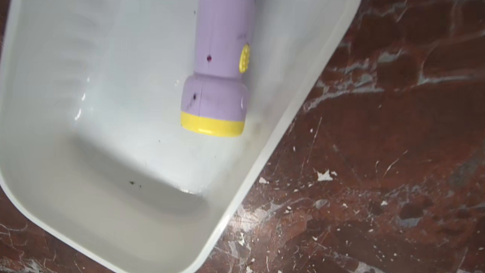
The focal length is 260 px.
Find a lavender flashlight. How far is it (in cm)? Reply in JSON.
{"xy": [216, 96], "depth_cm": 15.9}
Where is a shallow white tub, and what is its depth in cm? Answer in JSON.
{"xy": [135, 187], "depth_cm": 23.6}
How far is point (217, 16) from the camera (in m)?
0.153
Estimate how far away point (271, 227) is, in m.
0.229
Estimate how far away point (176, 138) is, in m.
0.217
